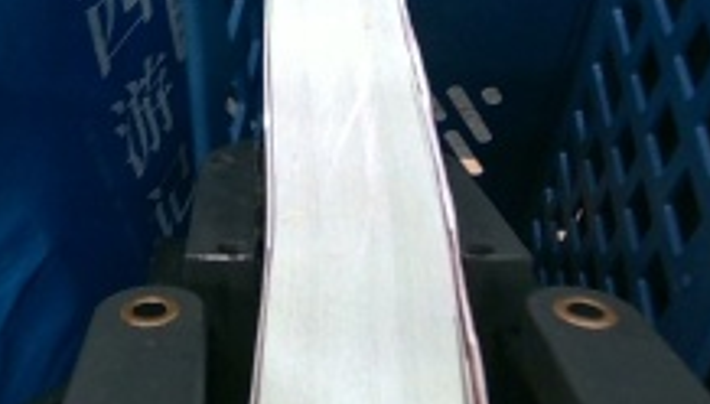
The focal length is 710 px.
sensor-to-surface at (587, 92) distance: 20 cm
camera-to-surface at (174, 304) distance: 7 cm
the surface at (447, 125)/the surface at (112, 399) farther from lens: The surface at (447, 125)
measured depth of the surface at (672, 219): 14 cm
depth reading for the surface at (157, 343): 7 cm
